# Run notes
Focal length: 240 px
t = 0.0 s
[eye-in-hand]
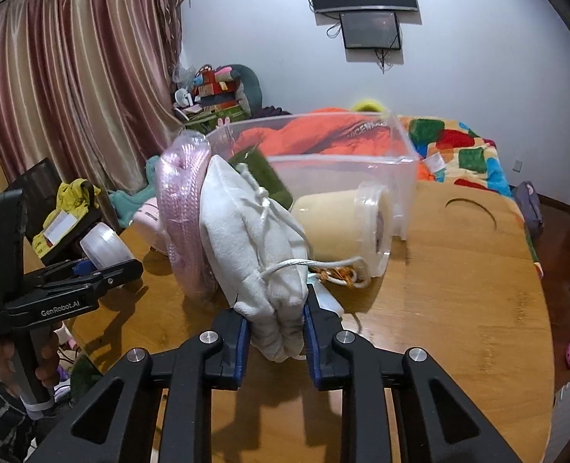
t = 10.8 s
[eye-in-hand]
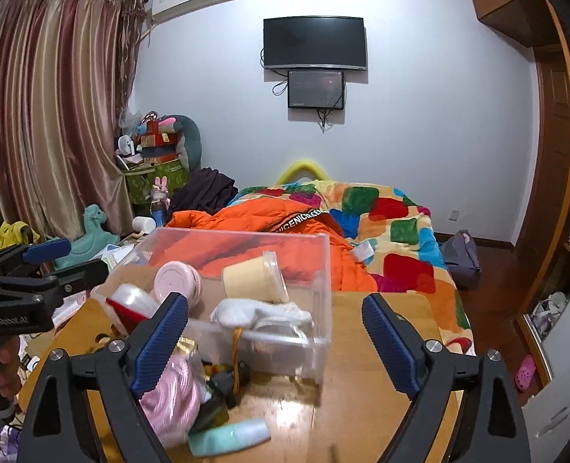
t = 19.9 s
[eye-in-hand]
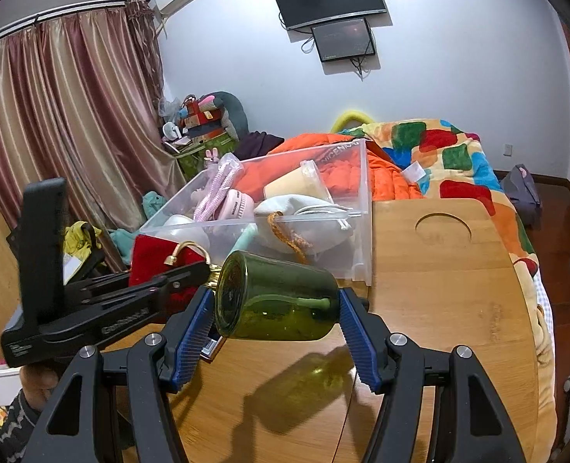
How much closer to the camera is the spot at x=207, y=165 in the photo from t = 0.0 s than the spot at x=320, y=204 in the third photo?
9.6 centimetres
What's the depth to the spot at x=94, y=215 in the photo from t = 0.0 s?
107.3 centimetres
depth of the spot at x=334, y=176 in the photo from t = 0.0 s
17.4 centimetres
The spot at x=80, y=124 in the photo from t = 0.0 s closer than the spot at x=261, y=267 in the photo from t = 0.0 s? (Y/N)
N
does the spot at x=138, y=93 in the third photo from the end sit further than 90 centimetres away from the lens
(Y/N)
Y
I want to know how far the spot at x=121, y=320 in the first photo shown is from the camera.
17.2 centimetres
